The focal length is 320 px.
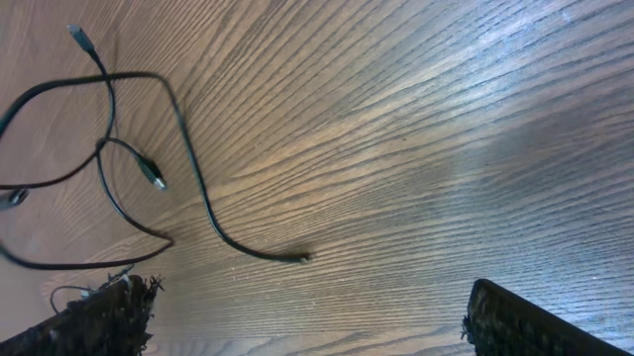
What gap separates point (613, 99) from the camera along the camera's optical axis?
0.491 feet

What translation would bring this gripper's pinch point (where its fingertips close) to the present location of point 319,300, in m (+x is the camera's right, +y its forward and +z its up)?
(0.005, 0.184, -0.073)

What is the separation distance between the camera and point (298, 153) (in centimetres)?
25.4

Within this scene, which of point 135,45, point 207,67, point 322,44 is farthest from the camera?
point 135,45

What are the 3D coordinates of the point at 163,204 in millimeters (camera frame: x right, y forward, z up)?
(-176, 375, -33)

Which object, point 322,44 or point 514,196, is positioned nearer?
point 514,196

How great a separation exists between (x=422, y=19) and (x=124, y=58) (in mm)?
320

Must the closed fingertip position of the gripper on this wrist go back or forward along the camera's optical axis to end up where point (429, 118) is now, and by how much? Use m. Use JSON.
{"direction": "forward", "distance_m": 0.101}

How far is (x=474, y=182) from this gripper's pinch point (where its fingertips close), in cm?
13.9

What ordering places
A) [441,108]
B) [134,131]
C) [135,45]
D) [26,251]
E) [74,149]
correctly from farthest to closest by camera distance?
[26,251], [74,149], [134,131], [135,45], [441,108]

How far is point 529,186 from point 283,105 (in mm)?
172

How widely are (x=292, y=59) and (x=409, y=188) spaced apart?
125 millimetres

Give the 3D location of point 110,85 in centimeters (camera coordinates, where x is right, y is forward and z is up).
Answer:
(-24.1, 37.6, 10.8)

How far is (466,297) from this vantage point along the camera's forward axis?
0.21 metres

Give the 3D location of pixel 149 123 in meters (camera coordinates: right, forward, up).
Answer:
(-0.182, 0.353, 0.059)

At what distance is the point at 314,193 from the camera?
0.26 meters

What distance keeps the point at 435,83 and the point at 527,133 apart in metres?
0.06

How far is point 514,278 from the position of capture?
19.1 centimetres

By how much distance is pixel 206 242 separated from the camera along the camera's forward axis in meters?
0.35

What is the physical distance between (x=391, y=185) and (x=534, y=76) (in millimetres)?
100

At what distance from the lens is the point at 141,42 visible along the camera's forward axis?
32.7 centimetres

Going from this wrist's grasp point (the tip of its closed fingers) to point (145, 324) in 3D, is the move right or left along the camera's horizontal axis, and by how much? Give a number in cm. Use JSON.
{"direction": "left", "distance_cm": 4.9}

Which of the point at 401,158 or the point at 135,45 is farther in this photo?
the point at 135,45

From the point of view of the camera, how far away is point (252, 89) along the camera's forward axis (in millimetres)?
265

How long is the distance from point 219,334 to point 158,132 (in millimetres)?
244

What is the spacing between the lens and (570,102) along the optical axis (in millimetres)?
158

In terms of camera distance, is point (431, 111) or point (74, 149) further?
point (74, 149)
